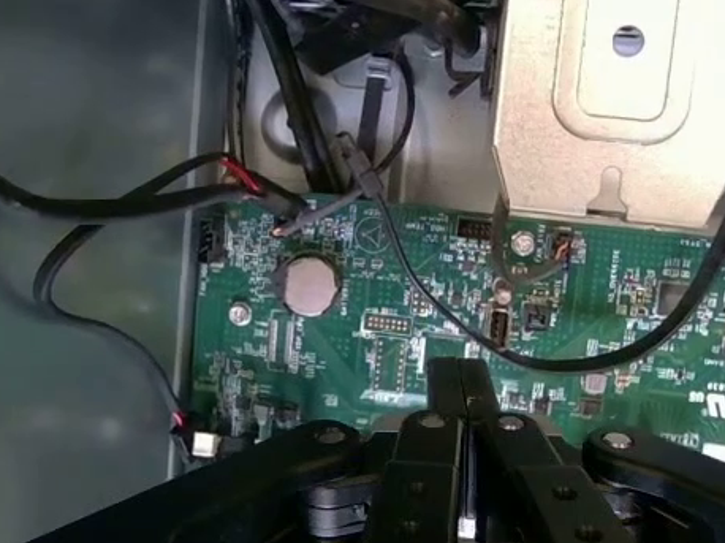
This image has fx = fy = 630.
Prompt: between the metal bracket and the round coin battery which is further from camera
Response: The round coin battery.

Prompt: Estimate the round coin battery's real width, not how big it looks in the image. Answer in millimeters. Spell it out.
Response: Twenty-two millimetres.

